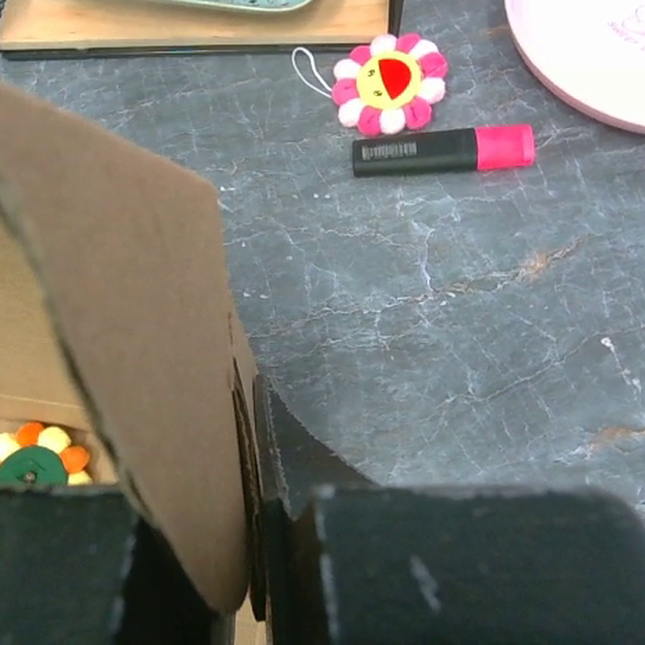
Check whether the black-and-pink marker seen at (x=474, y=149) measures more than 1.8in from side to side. no
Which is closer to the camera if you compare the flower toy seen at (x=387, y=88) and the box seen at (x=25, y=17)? flower toy
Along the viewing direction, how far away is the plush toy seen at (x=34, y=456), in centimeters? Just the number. 29.7
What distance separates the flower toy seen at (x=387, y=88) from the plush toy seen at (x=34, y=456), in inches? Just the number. 11.9
